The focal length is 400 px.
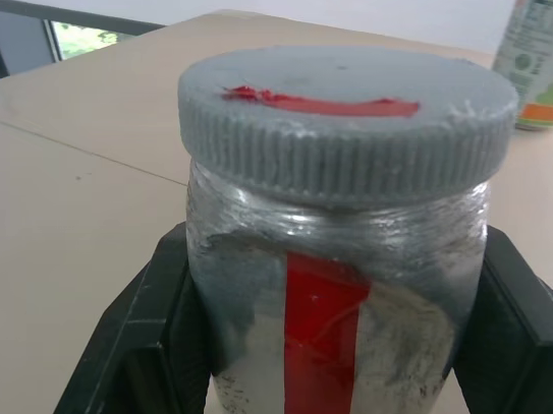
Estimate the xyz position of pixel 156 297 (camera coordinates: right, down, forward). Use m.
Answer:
(-0.019, 0.014, 0.064)

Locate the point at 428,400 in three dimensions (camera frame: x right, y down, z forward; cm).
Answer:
(2.7, 3.5, 7.1)

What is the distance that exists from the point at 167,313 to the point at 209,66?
4.0 centimetres

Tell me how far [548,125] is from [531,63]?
0.055m

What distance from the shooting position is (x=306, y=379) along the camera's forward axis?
0.063m

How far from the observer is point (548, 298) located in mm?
61

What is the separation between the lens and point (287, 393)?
0.217ft

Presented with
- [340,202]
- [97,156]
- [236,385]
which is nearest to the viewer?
[340,202]

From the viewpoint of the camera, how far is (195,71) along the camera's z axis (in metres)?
0.064

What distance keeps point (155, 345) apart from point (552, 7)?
1.045 ft

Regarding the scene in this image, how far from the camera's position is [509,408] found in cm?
6.1

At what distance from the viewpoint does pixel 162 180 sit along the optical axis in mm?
230

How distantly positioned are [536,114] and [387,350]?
306 mm

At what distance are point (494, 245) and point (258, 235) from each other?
0.044m

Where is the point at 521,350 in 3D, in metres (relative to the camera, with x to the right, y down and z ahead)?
(0.036, 0.021, 0.057)

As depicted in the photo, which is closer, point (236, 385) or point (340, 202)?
point (340, 202)

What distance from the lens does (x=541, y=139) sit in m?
0.293

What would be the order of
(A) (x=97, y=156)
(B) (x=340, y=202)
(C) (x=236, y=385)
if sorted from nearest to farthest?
(B) (x=340, y=202) < (C) (x=236, y=385) < (A) (x=97, y=156)

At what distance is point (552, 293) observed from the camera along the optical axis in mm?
62

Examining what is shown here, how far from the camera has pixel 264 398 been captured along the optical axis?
7.0cm

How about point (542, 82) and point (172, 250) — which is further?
point (542, 82)

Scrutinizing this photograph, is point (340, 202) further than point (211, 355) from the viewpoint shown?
No
